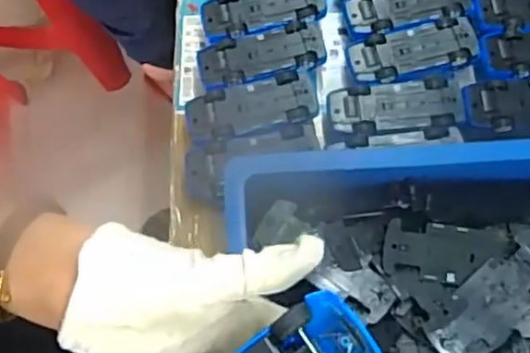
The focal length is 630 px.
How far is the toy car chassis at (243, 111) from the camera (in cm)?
63.5
